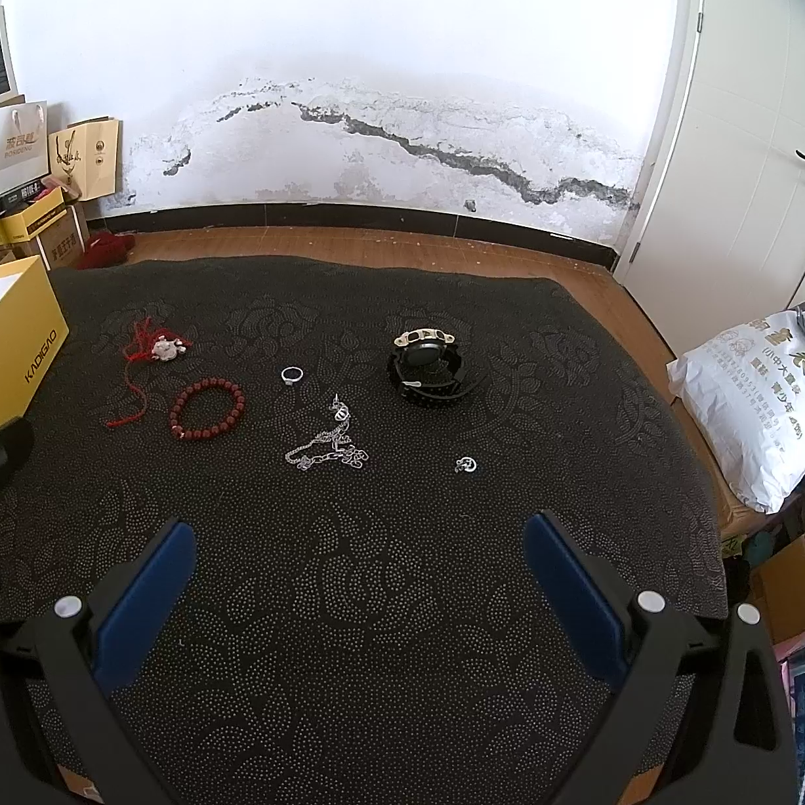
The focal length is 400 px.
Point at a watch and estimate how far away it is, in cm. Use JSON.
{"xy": [416, 348], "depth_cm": 33.7}
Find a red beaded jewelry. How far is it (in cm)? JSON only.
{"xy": [230, 419], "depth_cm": 31.0}
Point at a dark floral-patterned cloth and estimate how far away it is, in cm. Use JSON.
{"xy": [361, 650], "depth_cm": 20.8}
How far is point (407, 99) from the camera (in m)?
1.16
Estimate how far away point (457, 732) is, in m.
0.17
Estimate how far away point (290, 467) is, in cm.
29.1
